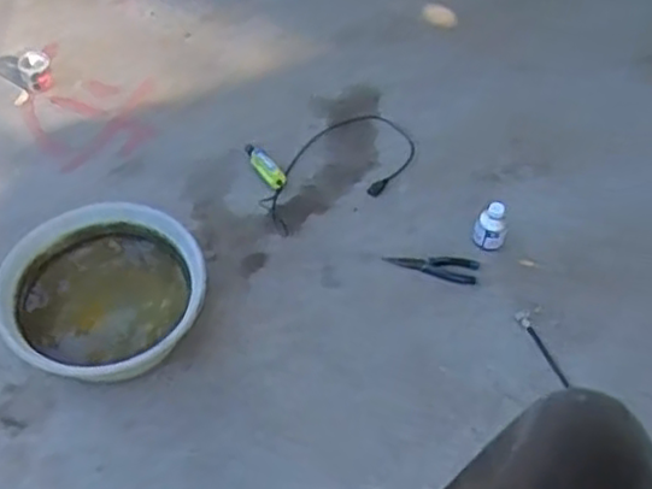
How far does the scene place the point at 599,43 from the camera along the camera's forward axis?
1.982 m

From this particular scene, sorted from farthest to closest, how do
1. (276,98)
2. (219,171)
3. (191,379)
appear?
1. (276,98)
2. (219,171)
3. (191,379)

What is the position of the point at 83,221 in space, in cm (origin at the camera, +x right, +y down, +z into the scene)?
(-45.8, -4.4, 151.9)

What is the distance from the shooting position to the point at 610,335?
1.605m

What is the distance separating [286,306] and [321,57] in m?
0.741

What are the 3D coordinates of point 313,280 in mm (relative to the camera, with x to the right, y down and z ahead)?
(-24, 70, 1599)

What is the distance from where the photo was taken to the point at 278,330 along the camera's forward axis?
1530 mm

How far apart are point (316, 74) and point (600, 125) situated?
2.203 feet

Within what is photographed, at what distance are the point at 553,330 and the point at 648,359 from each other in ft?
0.601

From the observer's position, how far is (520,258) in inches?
65.09

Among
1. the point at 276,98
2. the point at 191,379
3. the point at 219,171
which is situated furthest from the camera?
the point at 276,98

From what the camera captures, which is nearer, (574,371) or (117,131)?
(574,371)

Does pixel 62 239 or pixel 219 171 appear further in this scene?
pixel 219 171

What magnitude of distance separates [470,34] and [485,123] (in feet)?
0.974

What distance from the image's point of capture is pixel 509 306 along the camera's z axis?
159.5 cm

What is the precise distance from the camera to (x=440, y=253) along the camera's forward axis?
1.642m

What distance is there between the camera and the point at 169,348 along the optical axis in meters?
1.430

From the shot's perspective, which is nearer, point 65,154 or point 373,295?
point 373,295

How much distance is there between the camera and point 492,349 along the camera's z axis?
5.046ft

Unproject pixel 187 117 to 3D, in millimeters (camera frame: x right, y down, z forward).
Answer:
(-315, -289, 1832)

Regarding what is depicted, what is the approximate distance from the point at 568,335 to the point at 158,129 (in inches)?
38.57

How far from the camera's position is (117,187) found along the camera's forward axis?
5.698ft

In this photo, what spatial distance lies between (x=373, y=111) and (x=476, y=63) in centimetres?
29.8
